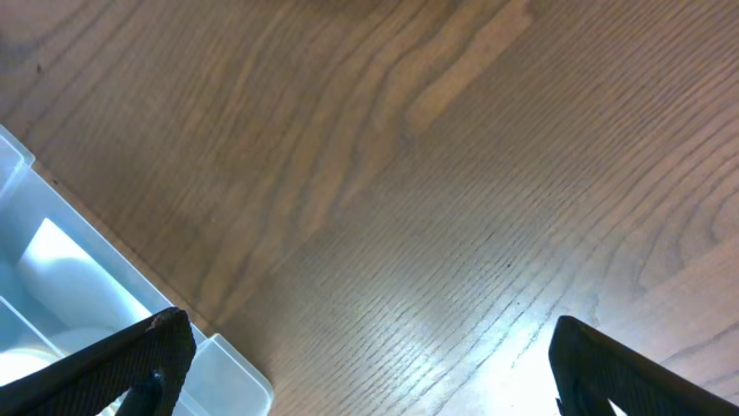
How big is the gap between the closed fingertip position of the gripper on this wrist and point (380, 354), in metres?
0.20

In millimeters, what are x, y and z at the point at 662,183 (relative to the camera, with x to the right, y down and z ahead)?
(183, -14, 229)

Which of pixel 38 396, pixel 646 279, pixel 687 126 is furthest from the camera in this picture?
pixel 646 279

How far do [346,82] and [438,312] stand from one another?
171 mm

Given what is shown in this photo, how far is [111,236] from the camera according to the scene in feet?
0.98

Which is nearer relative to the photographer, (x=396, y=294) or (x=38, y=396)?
(x=38, y=396)

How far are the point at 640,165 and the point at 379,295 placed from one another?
188mm

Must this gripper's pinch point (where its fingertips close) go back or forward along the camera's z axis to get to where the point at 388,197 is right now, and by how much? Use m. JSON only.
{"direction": "forward", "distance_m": 0.163}

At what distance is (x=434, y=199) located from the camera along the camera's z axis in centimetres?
25.3

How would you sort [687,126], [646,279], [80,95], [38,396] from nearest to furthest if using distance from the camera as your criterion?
[38,396] → [687,126] → [646,279] → [80,95]

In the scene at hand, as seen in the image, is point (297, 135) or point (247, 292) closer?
point (297, 135)

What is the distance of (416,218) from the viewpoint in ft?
0.84

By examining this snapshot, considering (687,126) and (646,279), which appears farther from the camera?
(646,279)

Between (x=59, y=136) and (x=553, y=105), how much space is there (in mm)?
361

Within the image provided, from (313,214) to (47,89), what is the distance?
227 millimetres

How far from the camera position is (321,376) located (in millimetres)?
293

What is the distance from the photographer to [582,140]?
23.1cm

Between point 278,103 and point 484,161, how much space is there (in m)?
0.14

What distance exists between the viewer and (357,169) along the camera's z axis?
0.844 feet

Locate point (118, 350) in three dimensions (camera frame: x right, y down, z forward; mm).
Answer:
(-50, 29, 75)

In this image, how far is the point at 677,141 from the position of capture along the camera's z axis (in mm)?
223

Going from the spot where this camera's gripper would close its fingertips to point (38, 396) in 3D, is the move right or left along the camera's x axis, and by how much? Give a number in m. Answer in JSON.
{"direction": "left", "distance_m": 0.053}

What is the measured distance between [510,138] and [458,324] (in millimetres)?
133

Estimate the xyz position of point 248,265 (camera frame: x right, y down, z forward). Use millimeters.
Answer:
(-89, 45, 285)

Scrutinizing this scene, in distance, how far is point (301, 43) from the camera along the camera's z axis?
0.811 feet

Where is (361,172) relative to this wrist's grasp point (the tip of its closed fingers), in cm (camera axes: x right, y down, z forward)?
(-0.3, -5.8, 16.2)

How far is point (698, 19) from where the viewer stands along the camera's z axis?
0.690 ft
